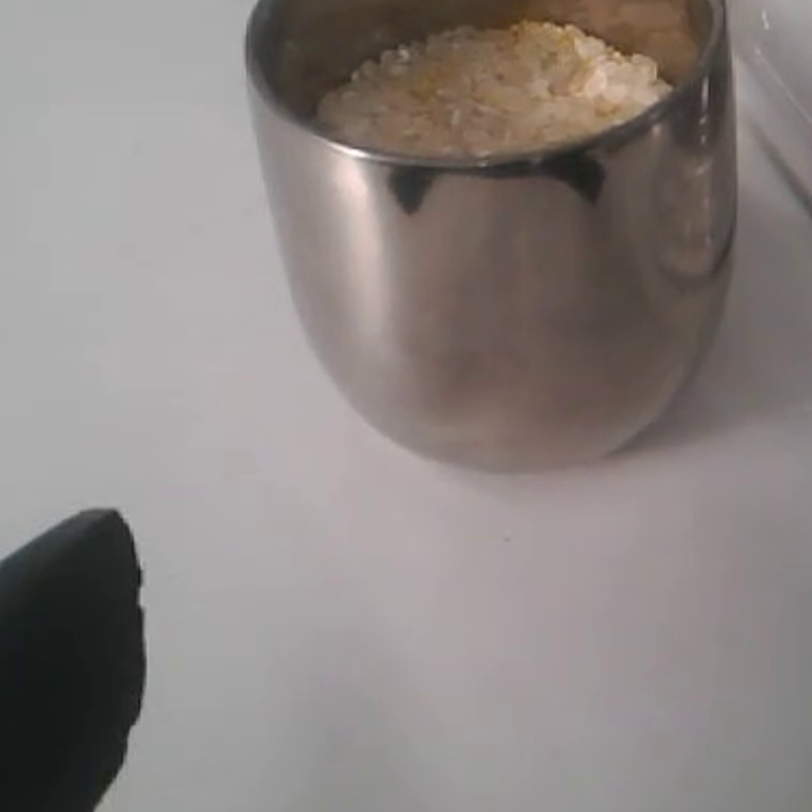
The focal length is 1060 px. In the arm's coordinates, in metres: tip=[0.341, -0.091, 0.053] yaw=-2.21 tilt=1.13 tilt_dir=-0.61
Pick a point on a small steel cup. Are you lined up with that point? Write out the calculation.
Small steel cup: at (506, 312)
Spot straight below the gripper: (556, 745)
Gap right in the picture ≈ -0.005 m
Gap up in the picture ≈ 0.040 m
Picture right, in the arm's axes = (cos(yaw), sin(yaw)) = (cos(-2.21), sin(-2.21)) = (-0.597, -0.803)
Picture up, in the arm's axes = (-sin(yaw), cos(yaw)) = (0.803, -0.597)
Move = gap right * picture right + gap up * picture up = -0.005 * (-0.597, -0.803) + 0.040 * (0.803, -0.597) = (0.035, -0.020) m
New position = tip + move = (0.341, -0.091) + (0.035, -0.020) = (0.376, -0.111) m
Distance to move = sqrt(0.035^2 + (-0.020)^2) = 0.040 m
Lined up (within 0.02 m)? 0.040 >= 0.02, so no
